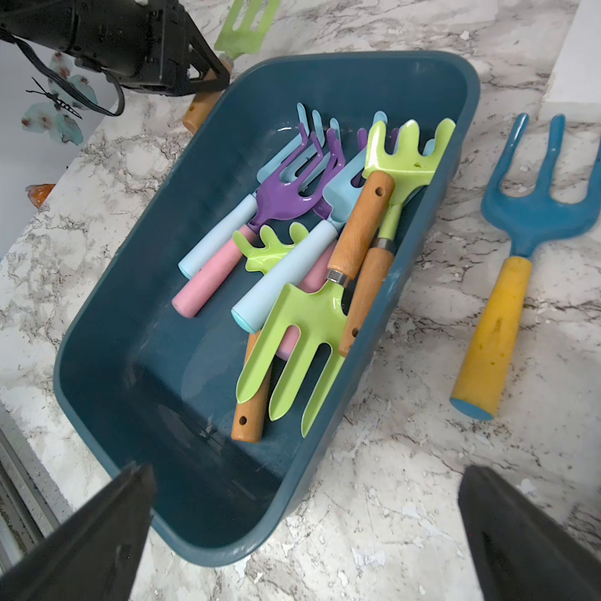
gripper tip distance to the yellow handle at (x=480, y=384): 0.147 meters
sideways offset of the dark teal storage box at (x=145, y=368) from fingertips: left 0.151 meters
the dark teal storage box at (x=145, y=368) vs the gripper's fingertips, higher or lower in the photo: higher
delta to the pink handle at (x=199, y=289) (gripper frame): left 0.091 meters, then down 0.043 meters, then forward 0.216 meters
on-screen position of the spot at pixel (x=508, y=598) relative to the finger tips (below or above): below
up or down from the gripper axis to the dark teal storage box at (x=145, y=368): down
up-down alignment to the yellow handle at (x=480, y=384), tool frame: down 0.042 meters
